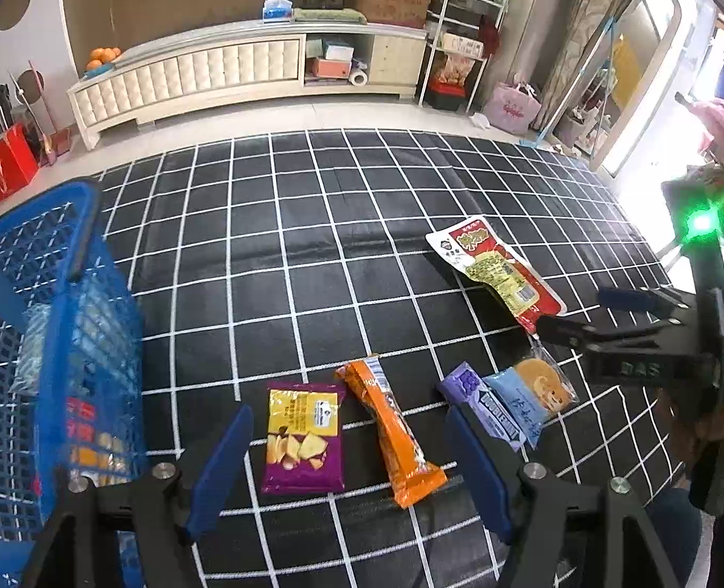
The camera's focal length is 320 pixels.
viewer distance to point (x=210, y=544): 14.8 centimetres
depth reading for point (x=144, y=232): 28.2 centimetres
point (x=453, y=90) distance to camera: 142.0 centimetres
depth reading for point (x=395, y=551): 16.4 centimetres
